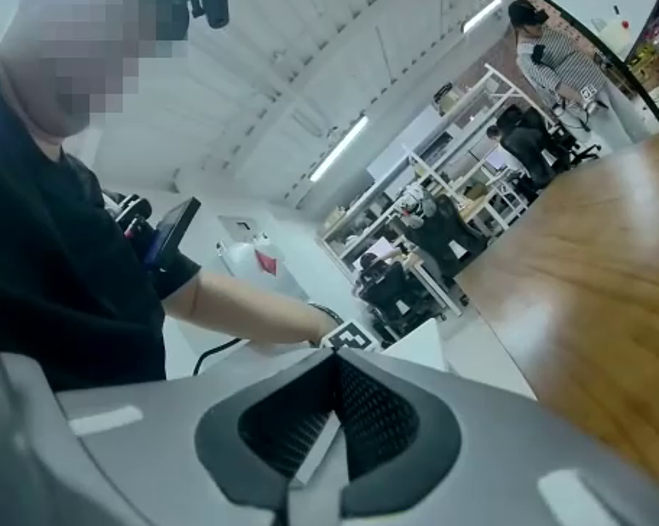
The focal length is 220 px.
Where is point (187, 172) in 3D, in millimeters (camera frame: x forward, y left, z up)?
(1775, 1341, 821)

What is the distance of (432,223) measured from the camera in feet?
5.363

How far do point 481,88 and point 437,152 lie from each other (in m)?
1.199

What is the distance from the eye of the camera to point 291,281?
1.252m

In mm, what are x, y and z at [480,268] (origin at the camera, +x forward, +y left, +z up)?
(618, -481, -22)

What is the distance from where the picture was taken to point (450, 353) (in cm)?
156.2

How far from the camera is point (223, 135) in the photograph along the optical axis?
1.806 m

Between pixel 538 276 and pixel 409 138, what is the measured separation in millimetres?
4087

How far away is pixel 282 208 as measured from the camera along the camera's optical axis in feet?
11.018

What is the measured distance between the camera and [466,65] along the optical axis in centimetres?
242.5

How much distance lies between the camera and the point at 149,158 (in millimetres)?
1448

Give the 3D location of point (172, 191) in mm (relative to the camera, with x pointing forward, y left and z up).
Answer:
(1768, 1474, 644)

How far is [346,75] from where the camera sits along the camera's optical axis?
2.050 m

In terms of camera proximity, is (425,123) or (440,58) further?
(425,123)

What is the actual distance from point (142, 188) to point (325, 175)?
2.746 meters

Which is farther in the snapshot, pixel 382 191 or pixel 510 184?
pixel 382 191

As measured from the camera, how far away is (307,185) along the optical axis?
345.9 cm

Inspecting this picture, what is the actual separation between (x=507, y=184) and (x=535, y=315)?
99.52 inches

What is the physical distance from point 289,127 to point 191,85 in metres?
1.261

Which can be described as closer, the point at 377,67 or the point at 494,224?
the point at 377,67

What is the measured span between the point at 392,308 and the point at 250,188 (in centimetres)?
212.7

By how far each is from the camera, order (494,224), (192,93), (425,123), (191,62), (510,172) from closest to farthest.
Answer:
(191,62) → (192,93) → (510,172) → (494,224) → (425,123)

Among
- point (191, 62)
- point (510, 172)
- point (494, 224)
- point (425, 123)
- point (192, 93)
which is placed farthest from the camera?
point (425, 123)
